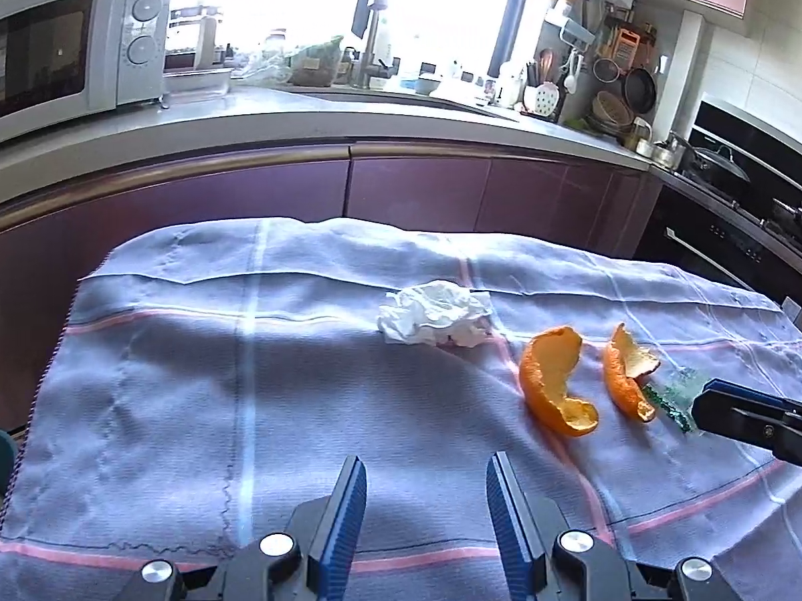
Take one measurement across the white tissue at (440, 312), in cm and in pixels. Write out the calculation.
Physical size ≈ 6.6 cm
Endpoints: (379, 309), (488, 315)
Size in the image = sqrt((488 - 379)^2 + (315 - 309)^2) = 109 px
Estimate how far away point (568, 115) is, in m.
1.648
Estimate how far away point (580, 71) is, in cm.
148.9
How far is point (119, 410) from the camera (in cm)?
16.2
